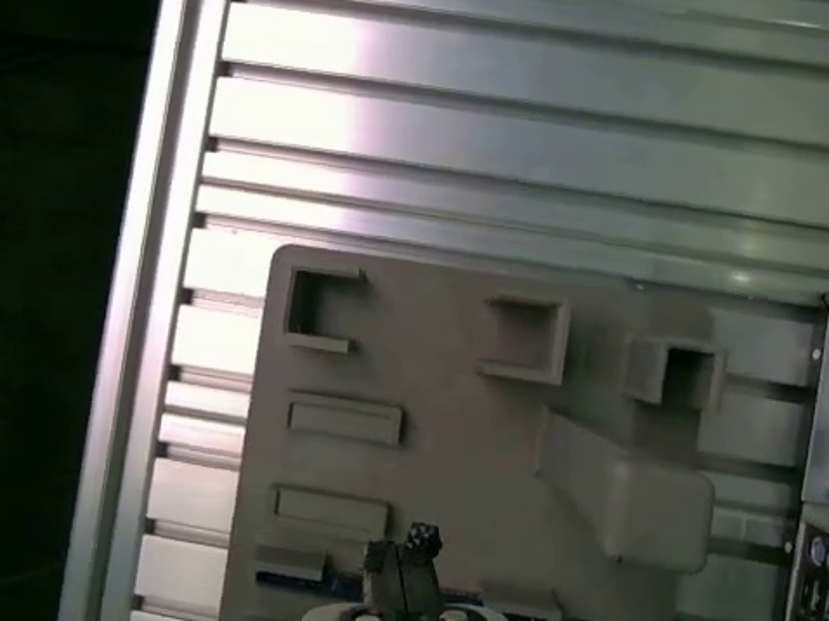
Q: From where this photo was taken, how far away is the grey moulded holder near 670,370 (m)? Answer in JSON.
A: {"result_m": 0.322}
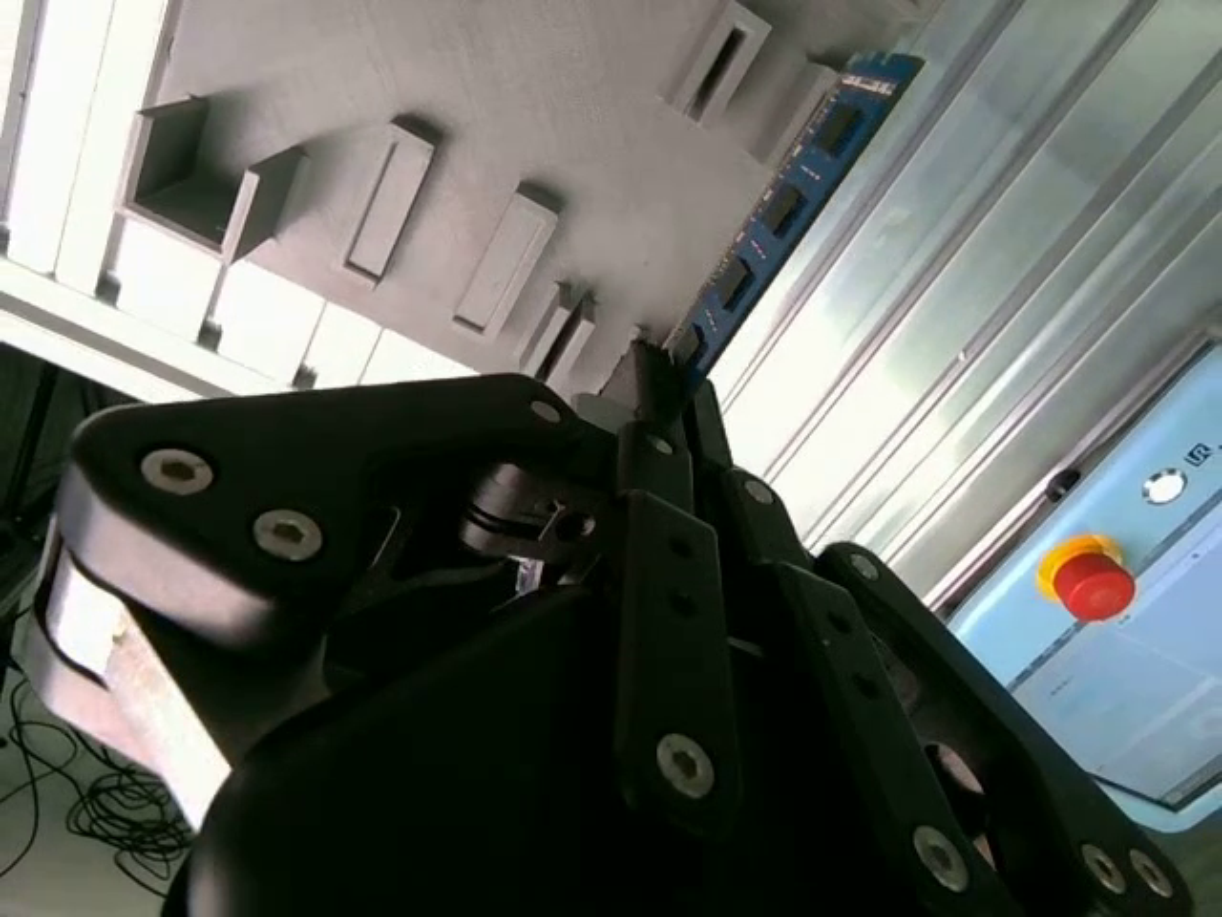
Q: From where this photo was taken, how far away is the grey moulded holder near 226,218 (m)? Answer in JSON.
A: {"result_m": 0.256}
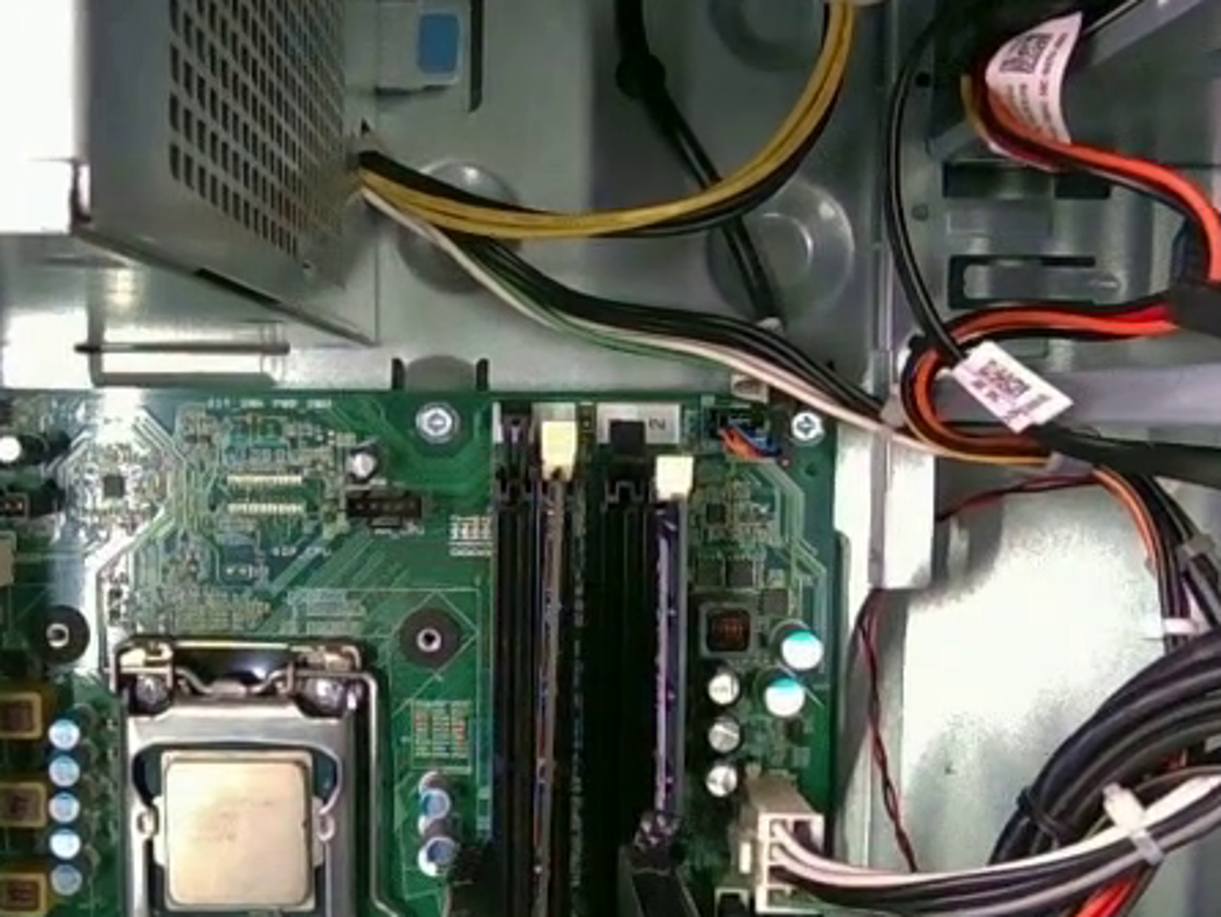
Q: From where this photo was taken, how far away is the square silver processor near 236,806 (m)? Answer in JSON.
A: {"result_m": 0.213}
